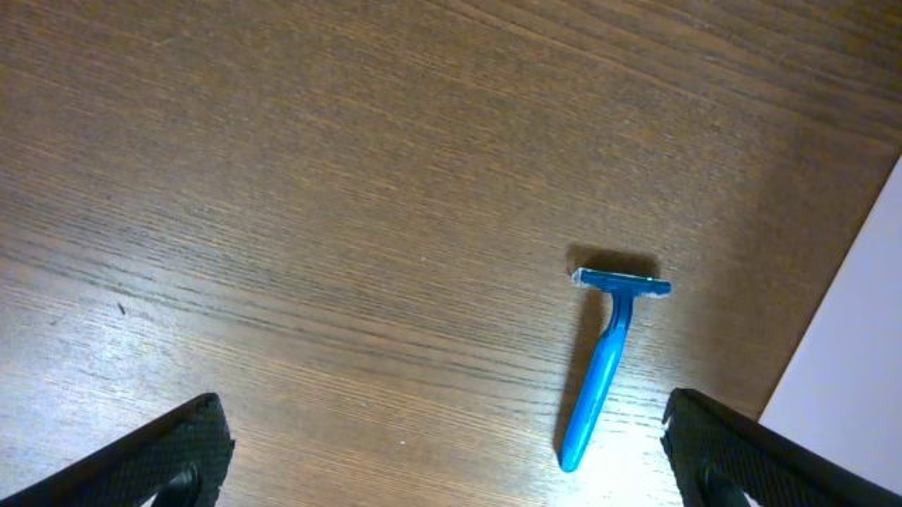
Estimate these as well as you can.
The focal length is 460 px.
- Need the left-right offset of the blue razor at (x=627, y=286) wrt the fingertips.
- Right by 0.079 m
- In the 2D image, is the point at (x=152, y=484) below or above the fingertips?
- Below
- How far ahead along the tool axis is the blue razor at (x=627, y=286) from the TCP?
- 0.107 m
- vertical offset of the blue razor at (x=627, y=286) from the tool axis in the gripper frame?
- Down by 0.031 m
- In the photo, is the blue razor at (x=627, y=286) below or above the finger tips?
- Above
